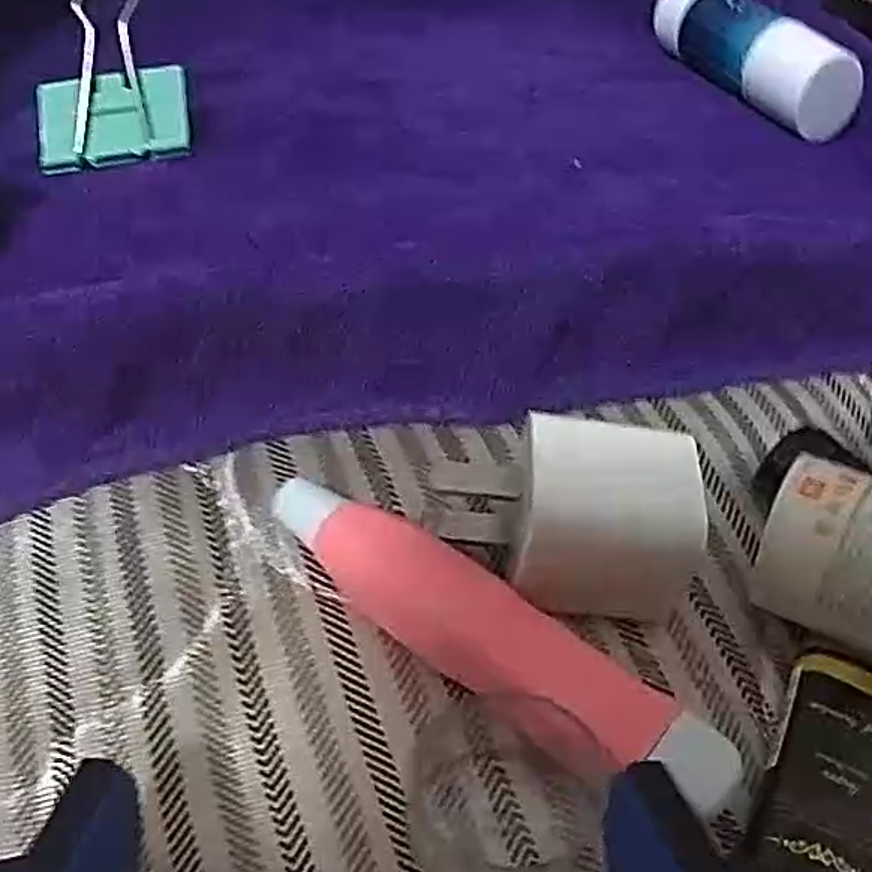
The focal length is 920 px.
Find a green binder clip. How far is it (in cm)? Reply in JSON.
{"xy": [114, 117], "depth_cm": 22.8}
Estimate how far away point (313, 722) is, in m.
0.141
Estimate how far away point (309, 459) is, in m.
0.174
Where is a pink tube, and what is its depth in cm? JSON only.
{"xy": [478, 627], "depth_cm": 13.9}
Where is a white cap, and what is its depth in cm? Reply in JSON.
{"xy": [802, 78], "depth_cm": 24.6}
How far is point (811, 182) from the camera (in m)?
0.248
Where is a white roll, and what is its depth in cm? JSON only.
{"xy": [606, 522], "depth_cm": 13.6}
